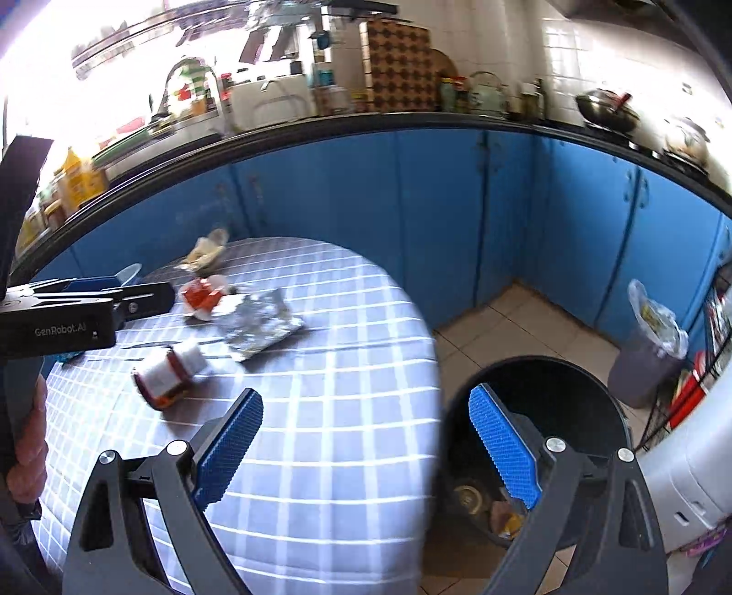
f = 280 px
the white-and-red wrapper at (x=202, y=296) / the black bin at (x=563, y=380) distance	17 inches
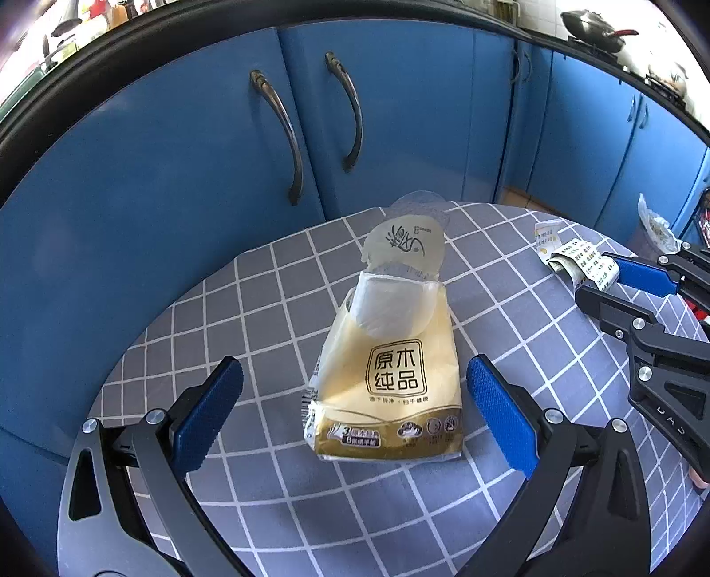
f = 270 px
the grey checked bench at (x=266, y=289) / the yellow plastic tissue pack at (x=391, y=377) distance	4 inches
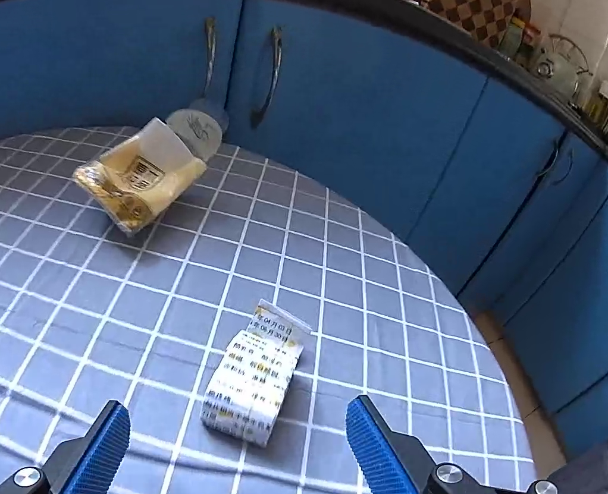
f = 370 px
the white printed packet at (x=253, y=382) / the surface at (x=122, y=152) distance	6 inches
